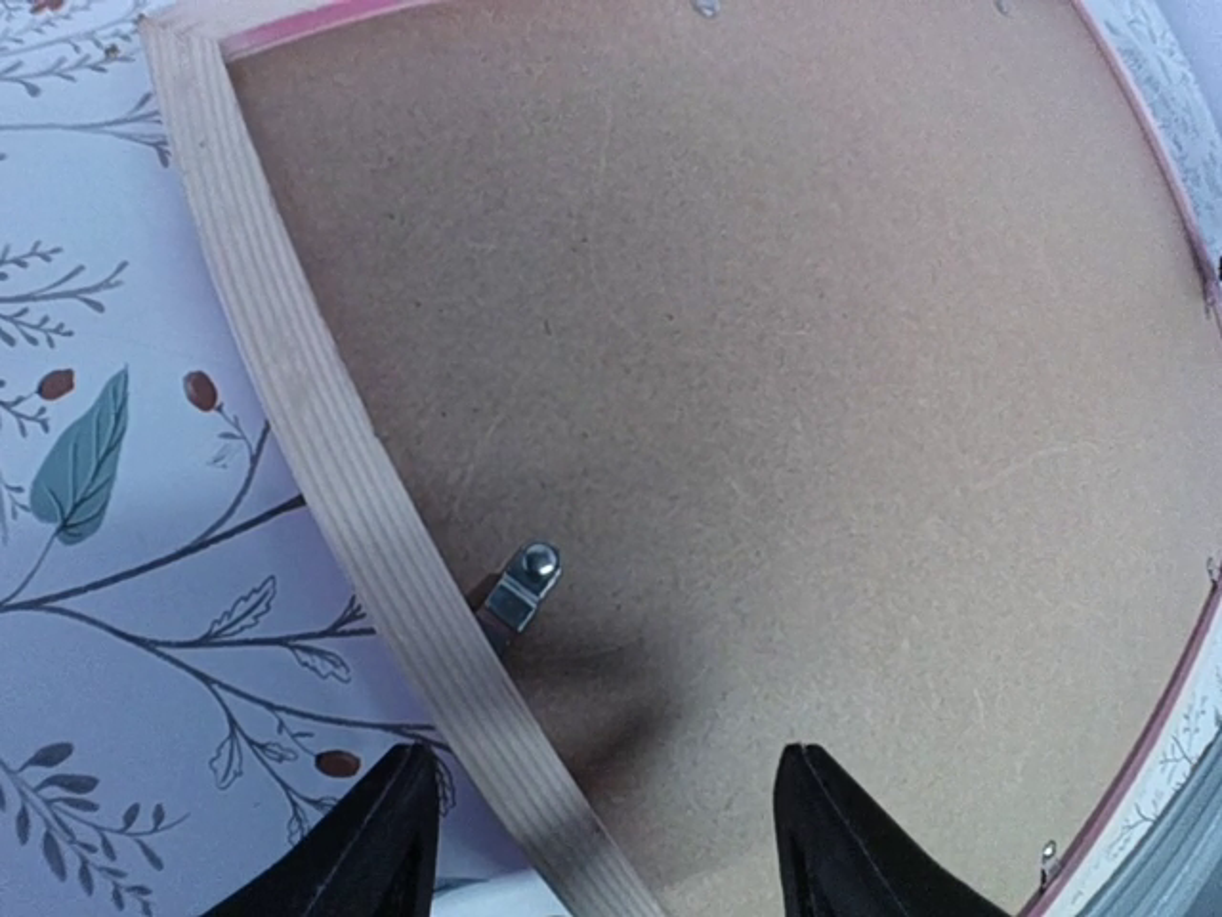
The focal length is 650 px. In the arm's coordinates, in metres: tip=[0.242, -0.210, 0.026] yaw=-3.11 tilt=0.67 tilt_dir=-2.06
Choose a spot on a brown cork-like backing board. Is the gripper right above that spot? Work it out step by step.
Brown cork-like backing board: at (791, 310)
Spot straight below the gripper: (574, 747)
Offset right in the image ~ 0.049 m
Offset up in the image ~ 0.087 m
Image right, in the arm's axes = (cos(yaw), sin(yaw)) = (cos(-3.11), sin(-3.11)) = (-1.000, -0.032)
Image up, in the arm's axes = (-sin(yaw), cos(yaw)) = (0.032, -1.000)
Move = offset right * image right + offset up * image up = 0.049 * (-1.000, -0.032) + 0.087 * (0.032, -1.000) = (-0.046, -0.089) m
New position = tip + move = (0.242, -0.210) + (-0.046, -0.089) = (0.196, -0.299) m
Length of the move = sqrt((-0.046)**2 + (-0.089)**2) = 0.100 m
Lined up (within 0.02 m)? 0.100 >= 0.02, so no
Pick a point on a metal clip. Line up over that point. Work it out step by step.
Metal clip: at (506, 612)
Spot straight below the gripper: (574, 747)
Offset right in the image ~ -0.012 m
Offset up in the image ~ 0.026 m
Image right, in the arm's axes = (cos(yaw), sin(yaw)) = (cos(-3.11), sin(-3.11)) = (-1.000, -0.032)
Image up, in the arm's axes = (-sin(yaw), cos(yaw)) = (0.032, -1.000)
Move = offset right * image right + offset up * image up = -0.012 * (-1.000, -0.032) + 0.026 * (0.032, -1.000) = (0.013, -0.026) m
New position = tip + move = (0.242, -0.210) + (0.013, -0.026) = (0.255, -0.236) m
Length of the move = sqrt(0.013**2 + (-0.026)**2) = 0.029 m
Lined up before moving (within 0.02 m)? 0.029 >= 0.02, so no
